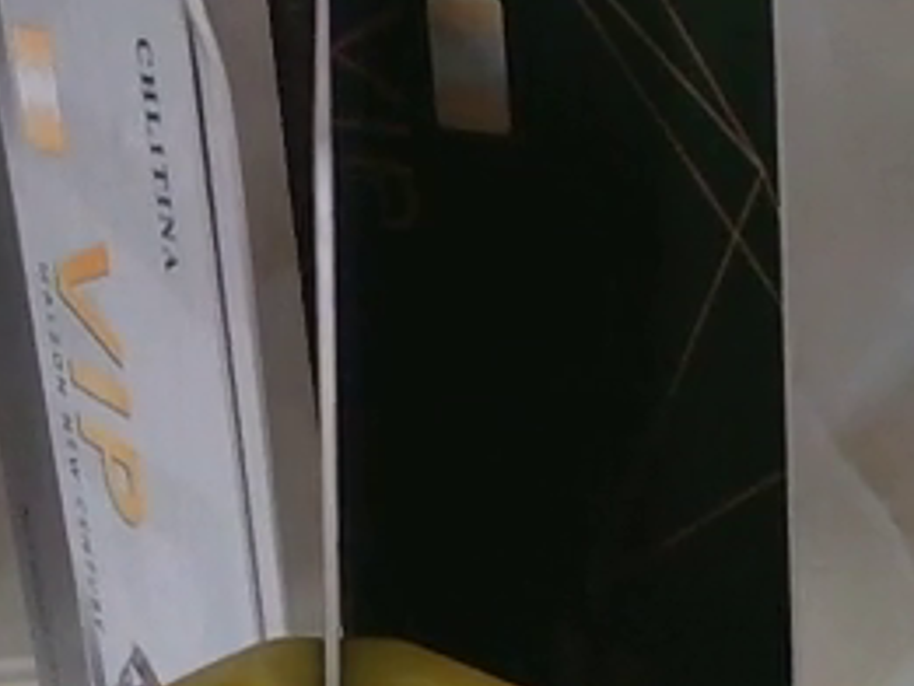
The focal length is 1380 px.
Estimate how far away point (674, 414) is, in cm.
9.4
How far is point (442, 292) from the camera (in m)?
0.097
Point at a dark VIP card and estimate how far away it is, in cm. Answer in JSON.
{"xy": [551, 92], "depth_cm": 9.4}
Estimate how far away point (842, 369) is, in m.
0.169
